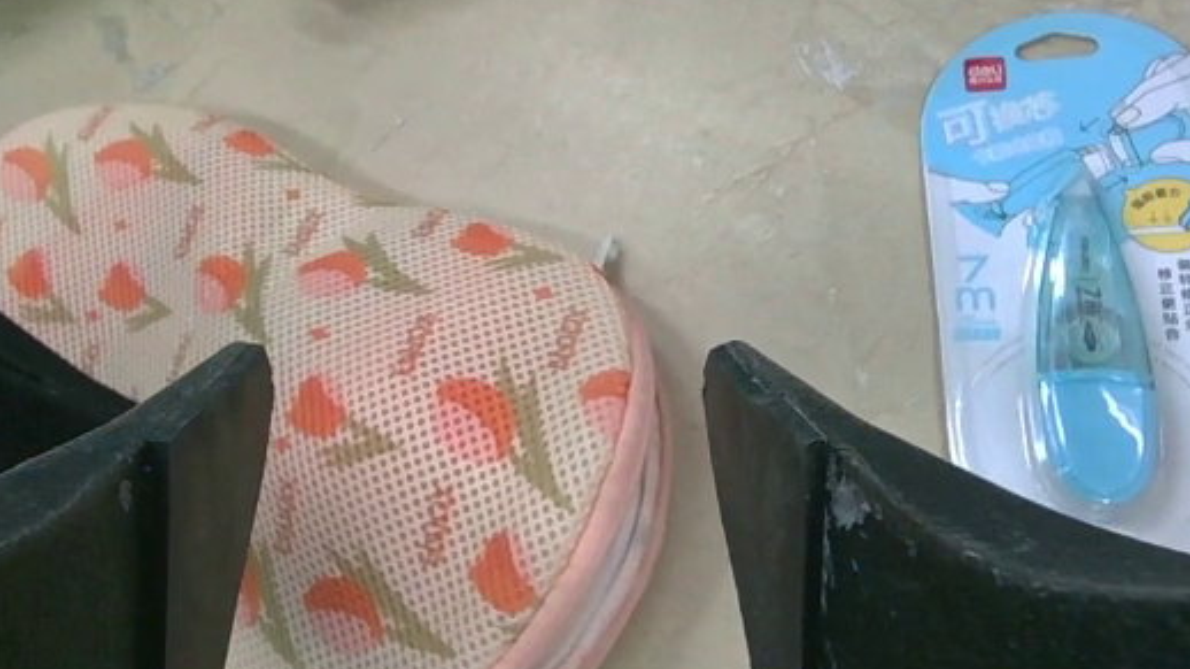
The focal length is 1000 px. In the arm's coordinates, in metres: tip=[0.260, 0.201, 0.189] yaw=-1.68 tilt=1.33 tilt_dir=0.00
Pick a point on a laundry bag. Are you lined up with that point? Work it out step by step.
Laundry bag: at (460, 513)
Going straight down, the gripper lands at: (730, 527)
Gap right in the picture ≈ -0.061 m
Gap up in the picture ≈ -0.001 m
Picture right, in the arm's axes = (cos(yaw), sin(yaw)) = (cos(-1.68), sin(-1.68)) = (-0.109, -0.994)
Picture up, in the arm's axes = (-sin(yaw), cos(yaw)) = (0.994, -0.109)
Move = gap right × picture right + gap up × picture up = -0.061 × (-0.109, -0.994) + (-0.001) × (0.994, -0.109) = (0.006, 0.061) m
Target = tip + move = (0.260, 0.201) + (0.006, 0.061) = (0.266, 0.262) m
Length of the move = √(0.006² + 0.061²) = 0.061 m
Lined up (within 0.02 m)? 0.061 ≥ 0.02, so no
